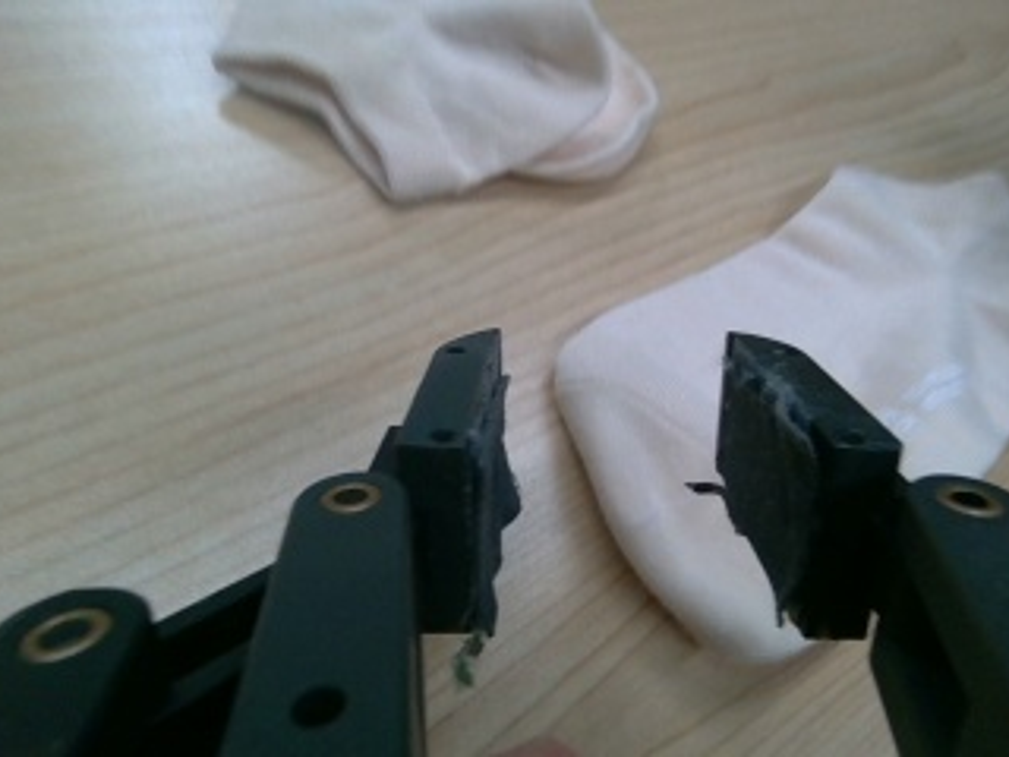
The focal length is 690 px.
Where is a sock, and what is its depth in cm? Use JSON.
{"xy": [465, 89], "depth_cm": 17.1}
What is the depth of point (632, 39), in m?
0.24
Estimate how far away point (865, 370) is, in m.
0.17
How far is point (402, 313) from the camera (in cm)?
14.8
